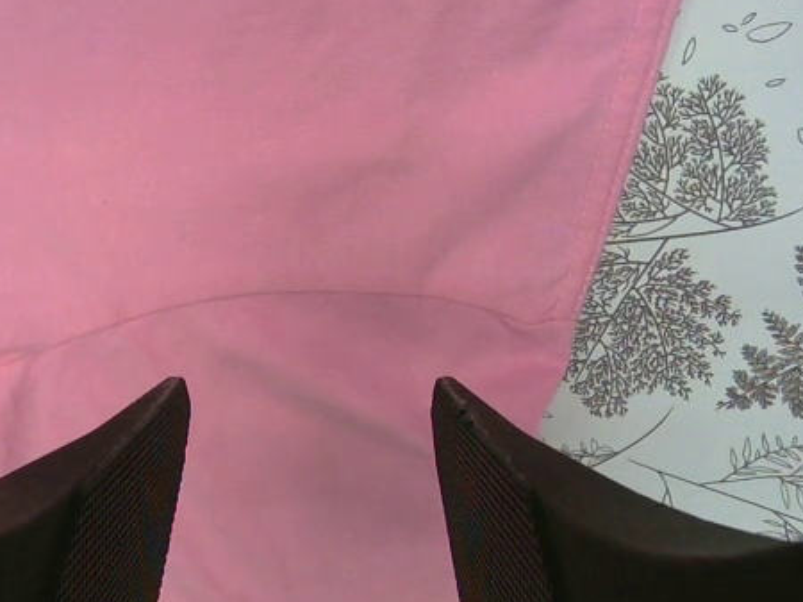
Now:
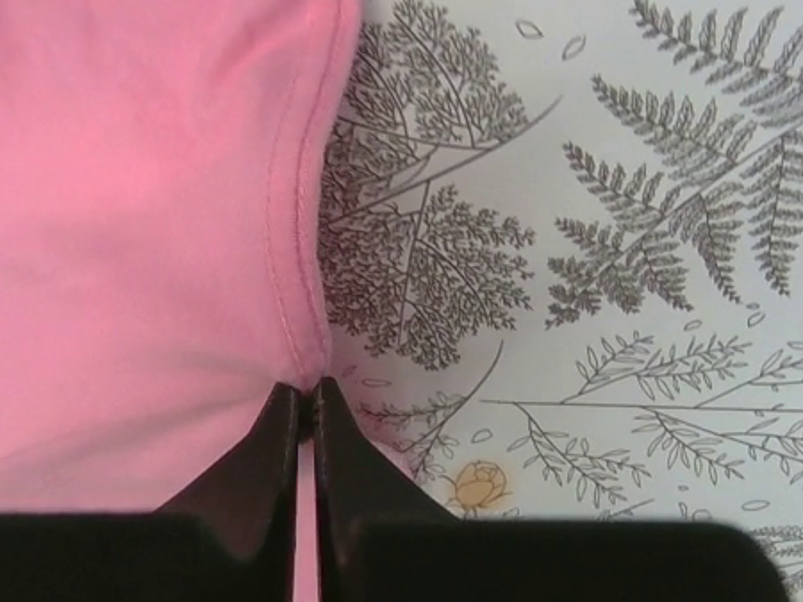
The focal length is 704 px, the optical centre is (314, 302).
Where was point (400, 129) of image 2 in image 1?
[661, 185]
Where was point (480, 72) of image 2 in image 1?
[751, 159]
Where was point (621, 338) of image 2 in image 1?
[780, 439]
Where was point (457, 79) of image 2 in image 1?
[728, 158]
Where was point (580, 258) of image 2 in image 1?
[772, 352]
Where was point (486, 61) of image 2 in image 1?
[759, 151]
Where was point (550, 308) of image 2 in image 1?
[727, 390]
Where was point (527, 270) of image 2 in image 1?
[720, 348]
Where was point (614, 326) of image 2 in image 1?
[778, 425]
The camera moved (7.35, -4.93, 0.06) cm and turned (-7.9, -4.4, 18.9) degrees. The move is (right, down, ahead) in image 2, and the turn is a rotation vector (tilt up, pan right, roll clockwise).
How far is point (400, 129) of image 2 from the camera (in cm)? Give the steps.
Same point in image 1: (661, 185)
Lens distortion: small
Corrected for the turn = (661, 185) rotated by (7.9, 4.4, -18.9) degrees = (669, -50)
Shift in x = 669 - 400 = 269 px
Pixels from centre = 669 - 314 = 355 px
Depth = (focal length * move right - pixels from centre * move ahead) / shift = (704 * 7.35 - 355 * 0.06) / 269 = (5174.4 - 21.3) / 269 = 5153.1 / 269 = 19.2 cm
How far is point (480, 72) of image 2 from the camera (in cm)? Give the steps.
Same point in image 1: (751, 159)
Lens distortion: small
Corrected for the turn = (751, 159) rotated by (7.9, 4.4, -18.9) degrees = (760, -115)
Shift in x = 760 - 480 = 280 px
Pixels from centre = 760 - 314 = 446 px
Depth = (focal length * move right - pixels from centre * move ahead) / shift = (704 * 7.35 - 446 * 0.06) / 280 = (5174.4 - 26.76) / 280 = 5147.64 / 280 = 18.4 cm
